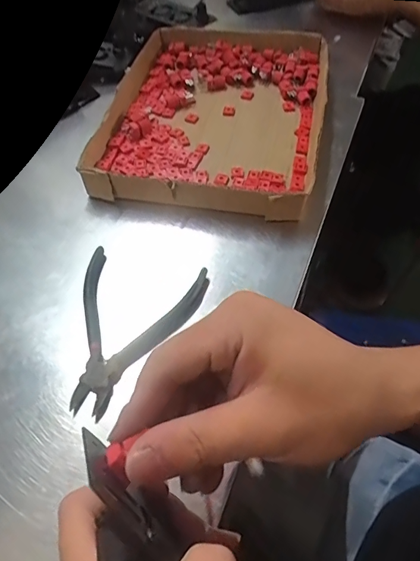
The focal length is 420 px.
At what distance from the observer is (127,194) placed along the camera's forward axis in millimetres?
419

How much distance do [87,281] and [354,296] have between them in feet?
3.472

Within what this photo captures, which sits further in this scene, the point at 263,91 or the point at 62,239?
the point at 263,91

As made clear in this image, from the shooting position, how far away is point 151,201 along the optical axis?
0.417 metres

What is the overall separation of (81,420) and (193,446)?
15.6 centimetres

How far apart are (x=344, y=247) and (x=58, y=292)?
2.897ft

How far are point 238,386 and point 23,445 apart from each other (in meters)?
0.196

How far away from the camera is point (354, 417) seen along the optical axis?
184 millimetres

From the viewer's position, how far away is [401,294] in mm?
1066

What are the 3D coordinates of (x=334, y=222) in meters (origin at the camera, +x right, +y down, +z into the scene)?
(0.315, -0.147, 1.073)

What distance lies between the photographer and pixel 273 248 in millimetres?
391

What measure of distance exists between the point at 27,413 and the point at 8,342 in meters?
0.067

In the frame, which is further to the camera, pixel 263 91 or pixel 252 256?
pixel 263 91

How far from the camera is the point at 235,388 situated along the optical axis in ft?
0.603

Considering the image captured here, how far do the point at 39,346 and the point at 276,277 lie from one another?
205 mm

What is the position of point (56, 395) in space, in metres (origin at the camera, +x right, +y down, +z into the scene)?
(-0.114, 0.085, 0.312)

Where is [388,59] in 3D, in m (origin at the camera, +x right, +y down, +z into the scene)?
(0.518, -0.638, 1.222)

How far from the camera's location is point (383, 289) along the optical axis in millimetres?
1117

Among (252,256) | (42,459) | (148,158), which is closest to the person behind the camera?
(42,459)

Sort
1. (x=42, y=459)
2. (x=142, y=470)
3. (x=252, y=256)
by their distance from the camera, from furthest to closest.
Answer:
1. (x=252, y=256)
2. (x=42, y=459)
3. (x=142, y=470)

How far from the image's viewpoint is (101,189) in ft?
1.365

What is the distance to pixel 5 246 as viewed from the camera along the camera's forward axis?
40.8 cm
